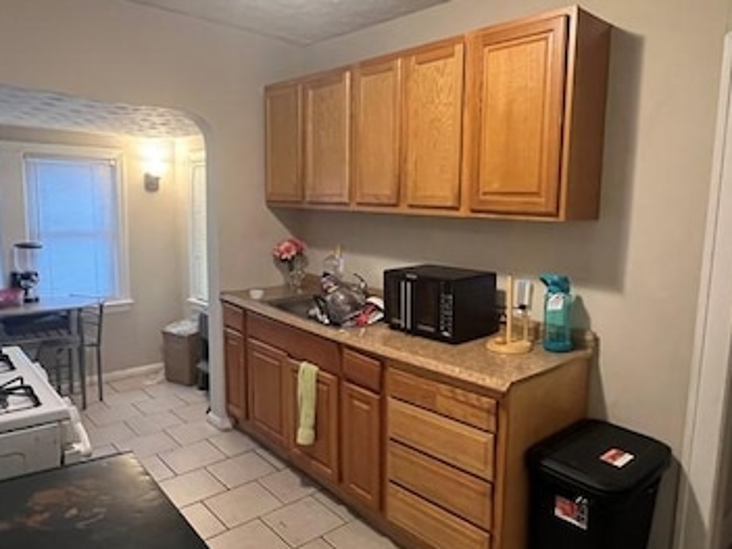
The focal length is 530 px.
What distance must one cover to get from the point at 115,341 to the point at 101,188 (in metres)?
1.37

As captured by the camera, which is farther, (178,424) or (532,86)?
(178,424)

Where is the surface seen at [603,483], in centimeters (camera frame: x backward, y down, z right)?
(-173, 69, 80)

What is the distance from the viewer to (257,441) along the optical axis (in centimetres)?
344

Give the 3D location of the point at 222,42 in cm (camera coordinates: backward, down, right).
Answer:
(-319, -139, -85)

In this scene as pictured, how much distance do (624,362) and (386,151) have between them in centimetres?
147

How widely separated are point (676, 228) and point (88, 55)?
9.35 ft

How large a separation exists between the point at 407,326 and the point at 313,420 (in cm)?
71

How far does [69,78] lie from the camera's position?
2.69 m

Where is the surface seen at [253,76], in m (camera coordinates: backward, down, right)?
(-3.37, -1.26, -0.70)

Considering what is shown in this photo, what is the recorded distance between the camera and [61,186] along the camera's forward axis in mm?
4665

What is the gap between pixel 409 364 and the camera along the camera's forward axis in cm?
216

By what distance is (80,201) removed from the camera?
15.6ft

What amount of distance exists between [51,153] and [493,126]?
13.1 ft

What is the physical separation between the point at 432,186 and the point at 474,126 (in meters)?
0.35

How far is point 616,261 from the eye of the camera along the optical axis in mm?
2133

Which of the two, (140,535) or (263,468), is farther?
(263,468)

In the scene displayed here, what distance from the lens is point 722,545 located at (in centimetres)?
233

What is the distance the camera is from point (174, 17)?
9.80 feet

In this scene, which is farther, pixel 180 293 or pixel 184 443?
pixel 180 293

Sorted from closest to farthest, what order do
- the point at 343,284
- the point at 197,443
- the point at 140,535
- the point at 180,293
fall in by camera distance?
1. the point at 140,535
2. the point at 343,284
3. the point at 197,443
4. the point at 180,293

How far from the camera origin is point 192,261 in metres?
5.19

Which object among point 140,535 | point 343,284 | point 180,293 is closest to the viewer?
point 140,535
